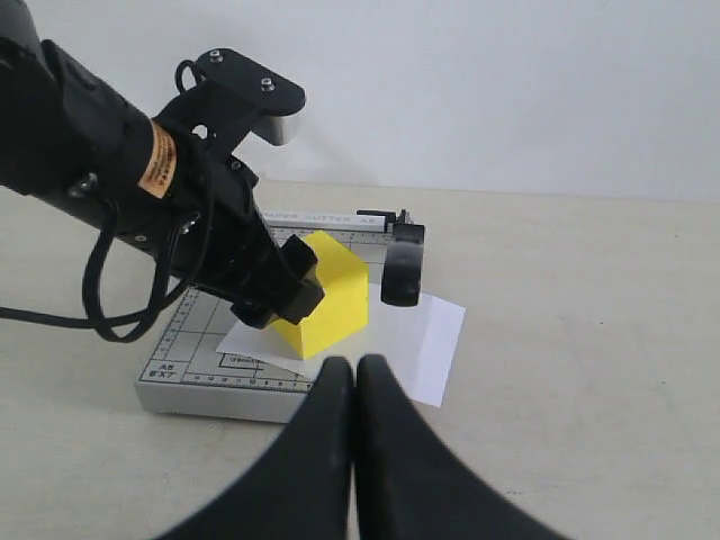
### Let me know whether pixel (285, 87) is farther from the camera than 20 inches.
nope

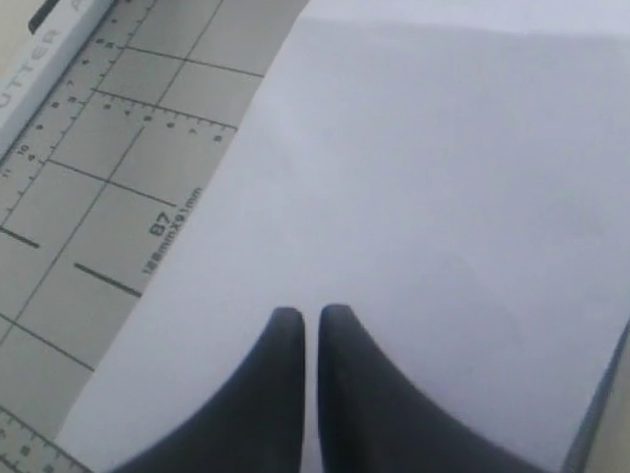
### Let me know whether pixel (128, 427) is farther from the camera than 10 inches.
nope

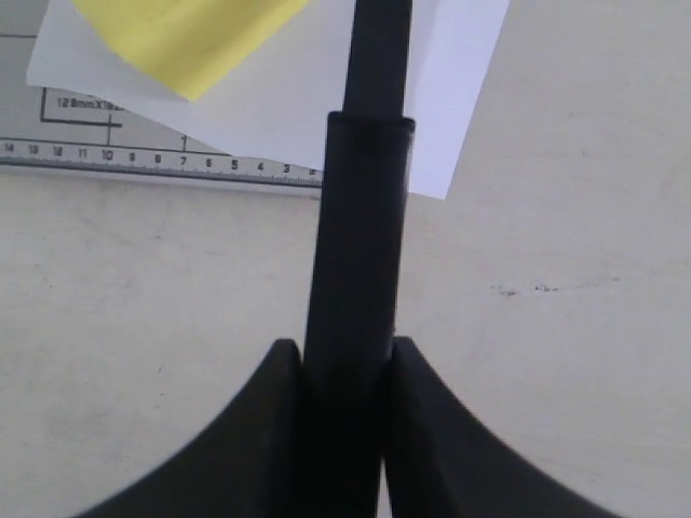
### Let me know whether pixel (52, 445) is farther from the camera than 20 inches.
nope

